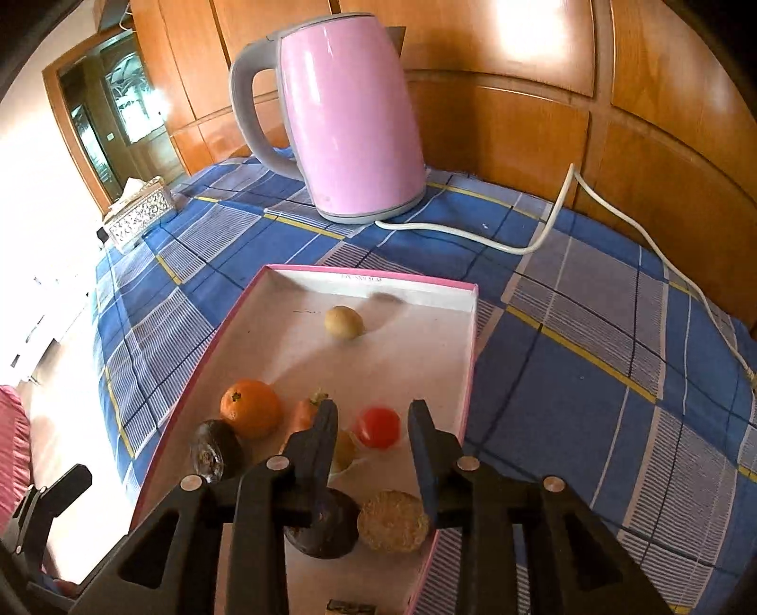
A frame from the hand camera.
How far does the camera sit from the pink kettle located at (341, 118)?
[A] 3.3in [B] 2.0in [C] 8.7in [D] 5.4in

[C]

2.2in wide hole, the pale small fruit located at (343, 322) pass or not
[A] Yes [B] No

[A]

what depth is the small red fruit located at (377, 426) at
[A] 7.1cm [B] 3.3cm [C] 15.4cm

[C]

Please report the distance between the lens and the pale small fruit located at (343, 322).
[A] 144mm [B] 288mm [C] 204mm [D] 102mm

[C]

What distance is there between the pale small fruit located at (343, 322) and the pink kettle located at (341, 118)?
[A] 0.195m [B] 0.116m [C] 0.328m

[A]

